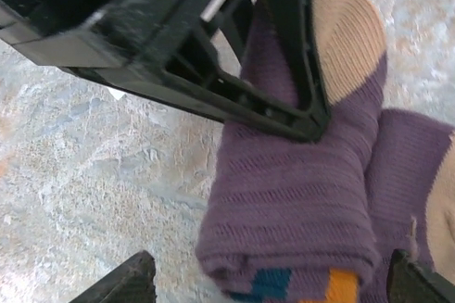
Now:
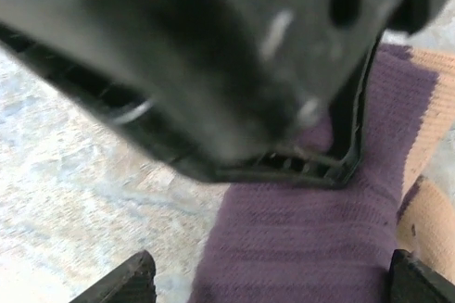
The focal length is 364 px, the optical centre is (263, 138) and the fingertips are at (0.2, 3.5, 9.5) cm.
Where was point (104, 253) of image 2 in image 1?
[155, 251]
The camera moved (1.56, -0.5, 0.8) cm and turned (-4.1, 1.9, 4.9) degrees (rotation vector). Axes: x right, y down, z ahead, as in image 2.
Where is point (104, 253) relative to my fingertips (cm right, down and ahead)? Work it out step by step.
Match in image 1: (155, 251)
Lens distortion: small
Corrected for the turn = (155, 251) rotated by (4.1, -1.9, -4.9) degrees = (153, 233)
Disparity in x = 153 - 104 = 49 px
Pixels from centre = 153 - 263 = -110 px
Depth = (focal length · move right - pixels from centre · move ahead) / disparity = (364 · 1.56 - (-110) · 0.8) / 49 = (567.84 - (-88)) / 49 = 655.84 / 49 = 13.4 cm
Right of the camera = (x - centre x) · depth / focal length = (104 - 263) · 13.4 / 364 = -5.9 cm
Down from the camera = (y - centre y) · depth / focal length = (253 - 138) · 13.4 / 364 = 4.2 cm
Offset = (right, down, depth) - fingertips = (-5.9, 4.2, 13.4) - (0.2, 3.5, 9.5) = (-6.1, 0.7, 3.9) cm
Would closing now pinch that exact spot? no
